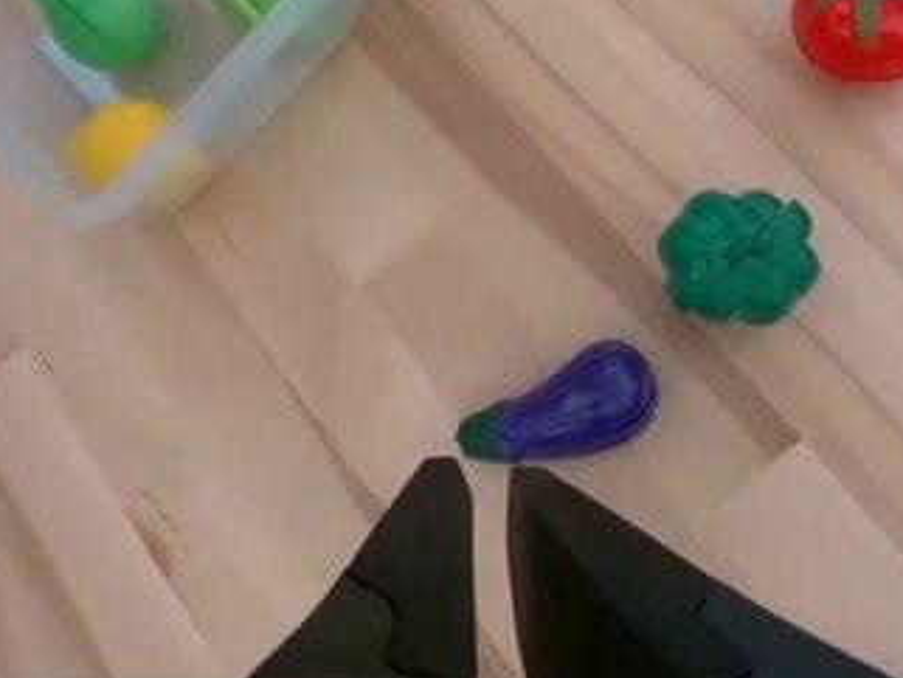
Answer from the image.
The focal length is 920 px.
<question>If the frame stays fixed, which way must the picture move to put the dark green toy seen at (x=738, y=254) in the centre, right or left?</question>
<answer>Left</answer>
<question>Picture this frame reflected across its horizontal center line. On which side of the dark green toy, left or right, does the purple eggplant land?</question>
<answer>Left</answer>
